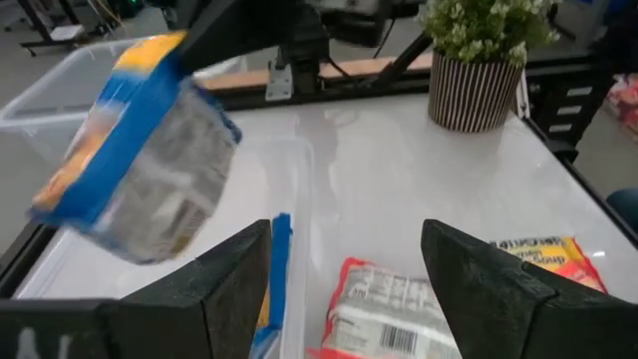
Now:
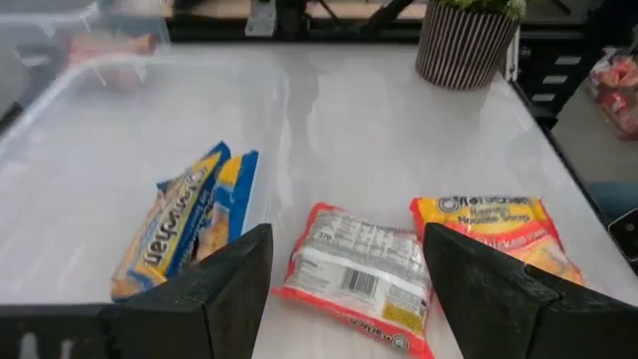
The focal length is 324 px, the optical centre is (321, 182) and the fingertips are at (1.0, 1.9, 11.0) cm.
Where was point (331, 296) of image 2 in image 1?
[371, 355]
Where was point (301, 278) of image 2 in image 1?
[339, 338]
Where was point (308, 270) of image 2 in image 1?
[345, 329]
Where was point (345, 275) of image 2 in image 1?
[383, 332]
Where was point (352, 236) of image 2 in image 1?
[386, 291]
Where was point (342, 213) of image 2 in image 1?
[374, 268]
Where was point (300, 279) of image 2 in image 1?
[338, 339]
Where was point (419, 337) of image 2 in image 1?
out of view
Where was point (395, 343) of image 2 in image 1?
out of view
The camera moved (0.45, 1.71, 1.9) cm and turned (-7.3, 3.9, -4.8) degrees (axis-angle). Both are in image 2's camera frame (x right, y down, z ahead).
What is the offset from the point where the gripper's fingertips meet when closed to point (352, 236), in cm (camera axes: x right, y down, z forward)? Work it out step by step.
Match in image 1: (386, 291)
Lens distortion: small
With the camera's turn undone = (386, 291) rotated by (7.3, -3.9, 4.8) degrees = (354, 250)
Shift in y = 250 − 236 = 14 px
Pixels from centre = 250 − 182 = 68 px
Depth = (focal length × move down − pixels from centre × move ahead) / shift = (324 × 1.71 − 68 × 1.9) / 14 = (554.04 − 129.2) / 14 = 424.84 / 14 = 30.3 cm
Right of the camera = (x − centre x) × depth / focal length = (352 − 321) × 30.3 / 324 = 2.9 cm
Down from the camera = (y − centre y) × depth / focal length = (236 − 182) × 30.3 / 324 = 5.0 cm
From the fingertips = (right, down, depth) − fingertips = (2.9, 5.0, 30.3) − (1.0, 1.9, 11.0) = (1.9, 3.1, 19.3) cm
Between the fingers? no
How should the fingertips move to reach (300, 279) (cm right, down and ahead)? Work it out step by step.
Match in image 1: (338, 339)
Lens distortion: small
With the camera's turn undone = (338, 339) rotated by (7.3, -3.9, 4.8) degrees = (305, 291)
Shift in y = 291 − 279 = 12 px
Pixels from centre = 291 − 182 = 109 px
Depth = (focal length × move down − pixels from centre × move ahead) / shift = (324 × 1.71 − 109 × 1.9) / 12 = (554.04 − 207.1) / 12 = 346.94 / 12 = 28.9 cm
Right of the camera = (x − centre x) × depth / focal length = (300 − 321) × 28.9 / 324 = -1.9 cm
Down from the camera = (y − centre y) × depth / focal length = (279 − 182) × 28.9 / 324 = 8.7 cm
From the fingertips = (right, down, depth) − fingertips = (-1.9, 8.7, 28.9) − (1.0, 1.9, 11.0) = (-2.9, 6.8, 17.9) cm
Between the fingers? no
